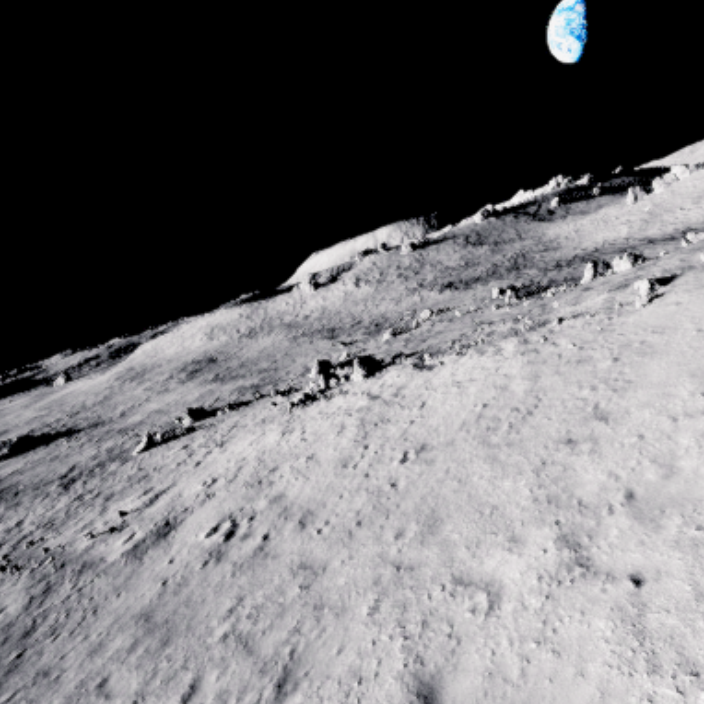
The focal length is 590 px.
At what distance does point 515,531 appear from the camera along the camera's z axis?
31.0 feet

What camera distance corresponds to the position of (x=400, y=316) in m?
70.6

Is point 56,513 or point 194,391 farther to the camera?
point 194,391

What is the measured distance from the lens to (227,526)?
1651 centimetres

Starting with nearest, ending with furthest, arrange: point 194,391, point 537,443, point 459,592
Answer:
point 459,592 < point 537,443 < point 194,391

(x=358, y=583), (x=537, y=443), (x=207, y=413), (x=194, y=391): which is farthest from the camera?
(x=194, y=391)

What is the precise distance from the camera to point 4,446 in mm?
66704

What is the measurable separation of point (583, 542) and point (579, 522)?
1.82ft

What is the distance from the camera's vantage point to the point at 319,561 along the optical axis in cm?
1181

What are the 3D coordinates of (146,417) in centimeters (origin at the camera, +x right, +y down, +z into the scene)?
(-2020, 690, 5953)

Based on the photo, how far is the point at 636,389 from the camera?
12.1m

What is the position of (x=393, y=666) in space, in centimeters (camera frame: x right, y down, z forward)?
(58, 439, 771)

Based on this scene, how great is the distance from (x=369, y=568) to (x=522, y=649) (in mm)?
4137

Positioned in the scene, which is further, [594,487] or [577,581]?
[594,487]

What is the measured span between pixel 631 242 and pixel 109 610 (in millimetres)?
68916

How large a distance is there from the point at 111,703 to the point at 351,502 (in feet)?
21.0

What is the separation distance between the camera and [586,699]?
19.0ft

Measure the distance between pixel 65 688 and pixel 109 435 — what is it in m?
47.0

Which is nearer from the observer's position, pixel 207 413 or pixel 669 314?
pixel 669 314

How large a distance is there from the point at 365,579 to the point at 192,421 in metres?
37.6

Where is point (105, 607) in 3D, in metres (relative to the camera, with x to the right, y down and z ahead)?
(-6.06, 6.39, 14.36)

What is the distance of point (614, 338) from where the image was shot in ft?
52.2

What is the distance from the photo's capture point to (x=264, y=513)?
16193mm
